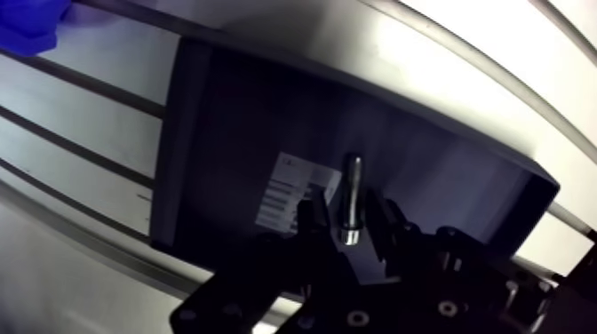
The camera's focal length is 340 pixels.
[request] Going by depth from the camera, is the spot at (24, 234) the nearer one relative to the spot at (292, 186)? True or false?
[reply] False
[request] Now determine: the spot at (531, 253) or the black tray @ (182, 151), which is farther from the camera?
[reply] The spot at (531, 253)
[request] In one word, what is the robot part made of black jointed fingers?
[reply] Gripper
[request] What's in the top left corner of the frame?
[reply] It's part of a bright blue object, cut off by the edge of the frame.
[request] Depth reading at the white label @ (285, 191) in centimeters?
[reply] 19 centimetres
[request] Estimate the camera's range to the spot at (368, 186). I need it in centimeters.
[reply] 18 centimetres
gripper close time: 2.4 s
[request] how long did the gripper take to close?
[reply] It took 2.4 s
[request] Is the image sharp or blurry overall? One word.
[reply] Blurry
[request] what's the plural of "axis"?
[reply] The plural of "axis" is "axes".
